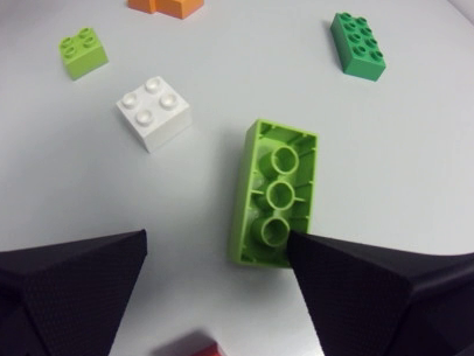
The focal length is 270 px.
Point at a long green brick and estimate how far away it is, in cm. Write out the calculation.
Position in the image: (276, 170)
Opposite edges: (264, 265), (285, 126)
Apparent size = √((285 - 264)² + (265 - 126)²) = 141 px
Physical size ≈ 6.5 cm
Depth = focal length · physical size / apparent size = 270 · 6.5 / 141 = 12.4 cm
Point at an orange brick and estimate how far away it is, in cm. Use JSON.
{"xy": [180, 0], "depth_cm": 18.6}
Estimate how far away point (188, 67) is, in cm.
17.7
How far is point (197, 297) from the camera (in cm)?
12.0
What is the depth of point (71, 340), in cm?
5.3
